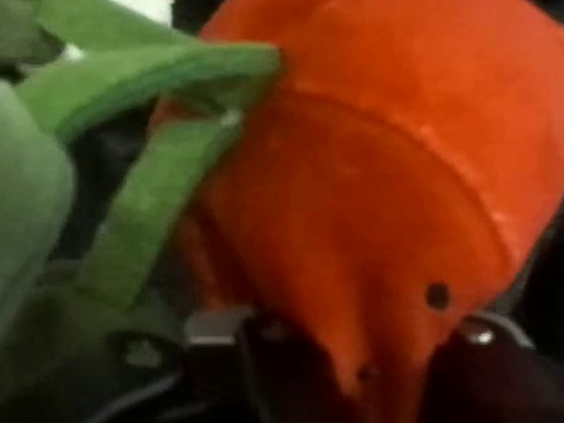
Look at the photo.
Q: what's the real distance the surface at (x=330, y=132) to the surface at (x=318, y=239)
Use metres. Tell me briefly.
A: Looks like 0.015 meters.
Q: Give me the range from the camera to the surface at (x=331, y=122). Use metres. Tell me briefly.
A: About 0.136 meters from the camera.
Q: What's the depth to the surface at (x=419, y=39), in metres? Answer in a sentence.
A: That's 0.137 meters.
Q: depth from camera for the surface at (x=318, y=239)
Use metres. Tell me briefly.
A: Depth: 0.136 meters.
Q: So how far away from us is the surface at (x=323, y=327) in this picture, in metres? Tell me briefly.
A: Approximately 0.135 meters.
